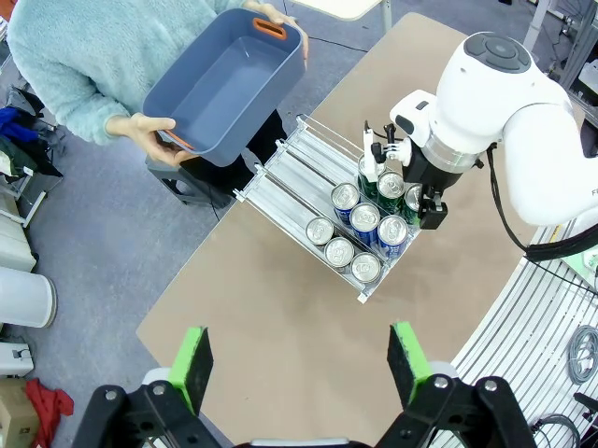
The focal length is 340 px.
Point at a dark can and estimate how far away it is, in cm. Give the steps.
Location: (393, 231)
Edge pixels: (378, 237), (406, 237)
Size in the image = 406 - 378 = 28 px
Actual size ≈ 4.7 cm
Distance from the camera = focal length · actual size / size in the image = 340 · 4.7 / 28 = 57.1 cm
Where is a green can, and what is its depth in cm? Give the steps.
Location: (391, 186)
Edge pixels: (377, 192), (404, 192)
Size in the image = 404 - 377 = 27 px
Actual size ≈ 4.6 cm
Distance from the camera = focal length · actual size / size in the image = 340 · 4.6 / 27 = 57.9 cm
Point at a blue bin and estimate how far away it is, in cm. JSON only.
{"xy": [239, 69], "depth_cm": 62.9}
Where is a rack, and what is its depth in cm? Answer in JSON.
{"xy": [290, 190], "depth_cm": 75.9}
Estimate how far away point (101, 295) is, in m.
1.83
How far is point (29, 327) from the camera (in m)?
1.91
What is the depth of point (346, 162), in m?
0.74
